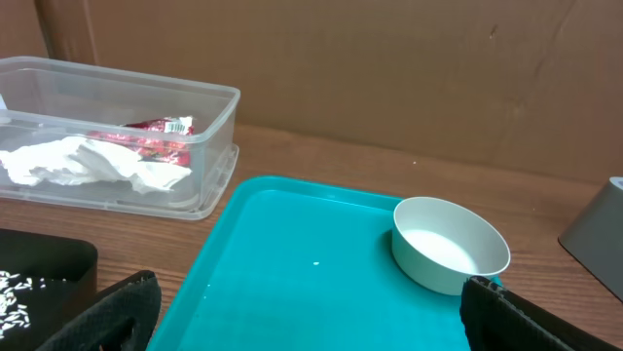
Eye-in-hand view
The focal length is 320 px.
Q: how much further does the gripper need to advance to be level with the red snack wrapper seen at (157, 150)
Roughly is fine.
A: 9 inches
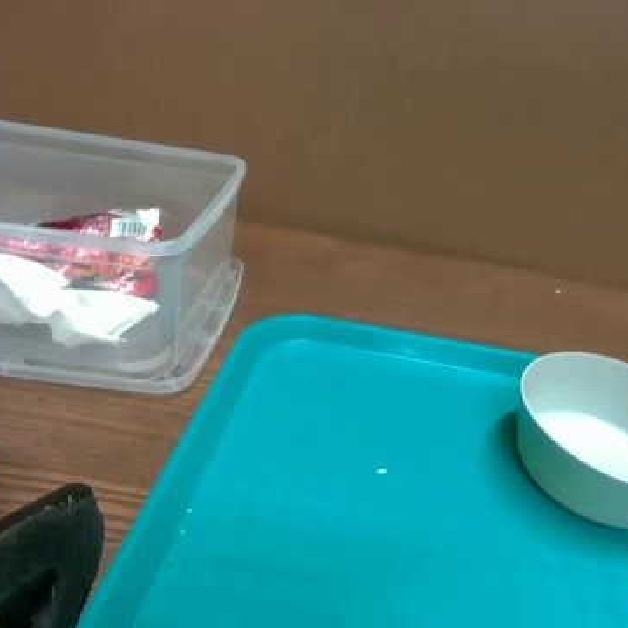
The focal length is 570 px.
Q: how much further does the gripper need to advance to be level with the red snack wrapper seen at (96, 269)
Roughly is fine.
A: 9 inches
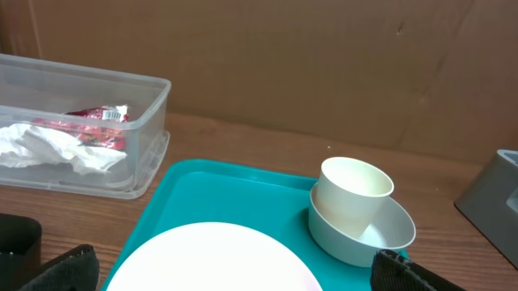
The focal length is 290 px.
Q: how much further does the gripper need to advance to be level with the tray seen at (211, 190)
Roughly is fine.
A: 10 inches
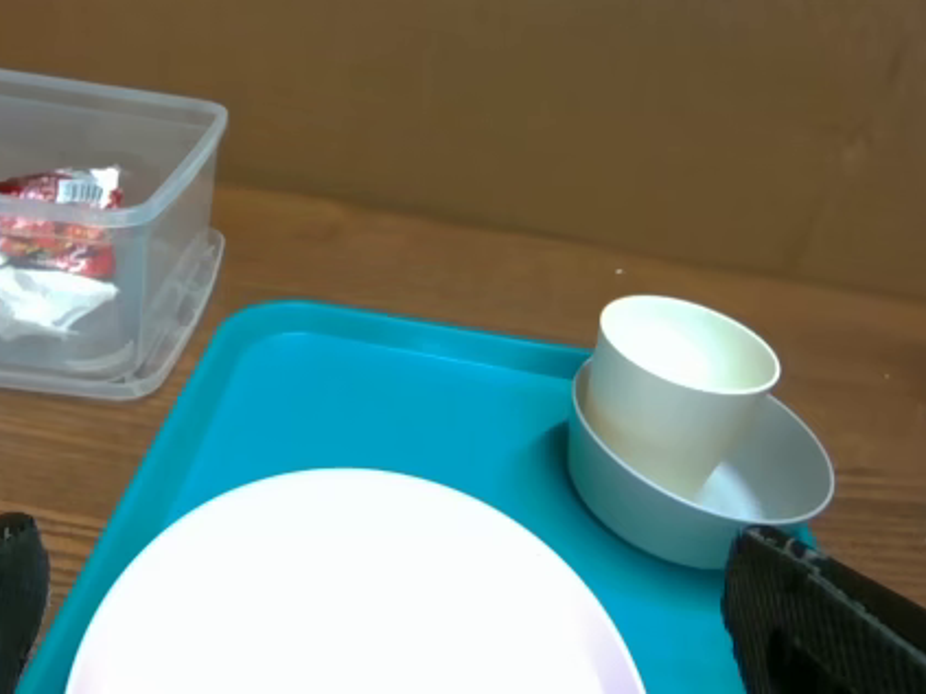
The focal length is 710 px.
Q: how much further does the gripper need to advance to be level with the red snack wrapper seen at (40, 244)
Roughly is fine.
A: 9 inches
